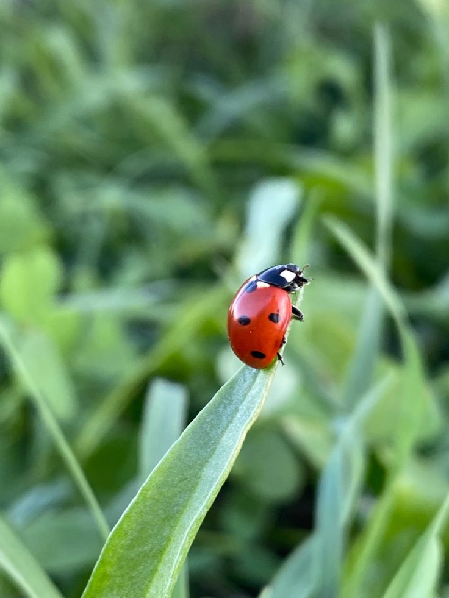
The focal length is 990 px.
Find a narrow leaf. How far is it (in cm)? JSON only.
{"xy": [161, 422], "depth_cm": 8.4}
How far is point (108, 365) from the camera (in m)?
0.117
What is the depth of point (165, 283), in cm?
14.1
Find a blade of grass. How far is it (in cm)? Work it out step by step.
Location: (383, 222)
Opposite edges: (349, 408), (386, 30)
Size in pixels = sqrt((386 - 349)**2 + (408 - 30)**2) = 380 px
Physical size ~ 4.2 cm
Distance = focal length * physical size / size in pixels = 990 * 4.2 / 380 = 10.9 cm
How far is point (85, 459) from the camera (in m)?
0.105
